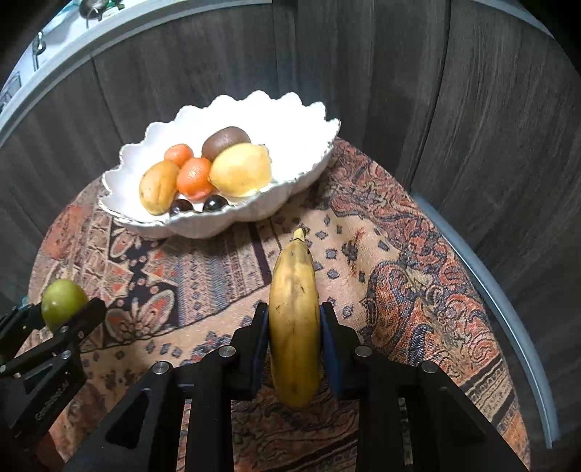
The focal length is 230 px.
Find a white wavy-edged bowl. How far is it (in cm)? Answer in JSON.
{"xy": [297, 135], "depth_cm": 26.1}
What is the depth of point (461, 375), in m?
0.092
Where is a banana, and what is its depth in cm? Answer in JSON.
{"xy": [293, 298], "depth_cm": 10.4}
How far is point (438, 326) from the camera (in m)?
0.126
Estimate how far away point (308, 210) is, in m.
0.221
